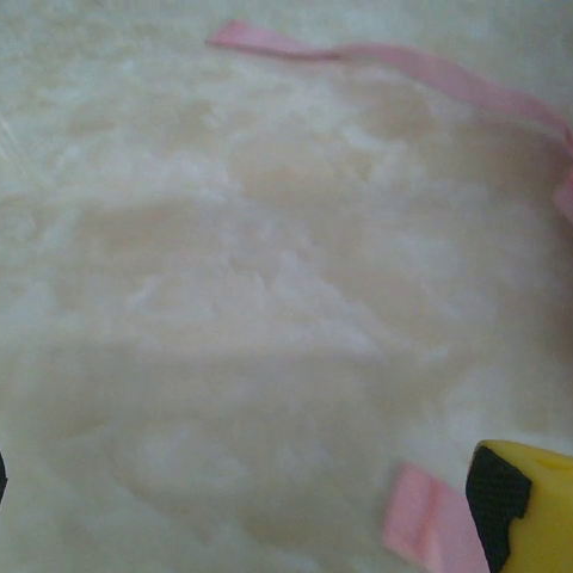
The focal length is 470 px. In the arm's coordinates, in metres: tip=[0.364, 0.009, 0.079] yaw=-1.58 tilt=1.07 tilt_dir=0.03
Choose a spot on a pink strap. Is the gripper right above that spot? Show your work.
Pink strap: pixel (393, 60)
Going straight down, the gripper lands at: (248, 519)
Offset right in the picture ~ 0.089 m
Offset up in the picture ~ 0.243 m
Picture right, in the arm's axes = (cos(yaw), sin(yaw)) = (cos(-1.58), sin(-1.58)) = (-0.009, -1.000)
Picture up, in the arm's axes = (-sin(yaw), cos(yaw)) = (1.000, -0.009)
Move = offset right * picture right + offset up * picture up = 0.089 * (-0.009, -1.000) + 0.243 * (1.000, -0.009) = (0.242, -0.091) m
New position = tip + move = (0.364, 0.009) + (0.242, -0.091) = (0.606, -0.082) m
Length of the move = sqrt(0.242**2 + (-0.091)**2) = 0.259 m
Lined up (within 0.02 m)? 0.259 >= 0.02, so no
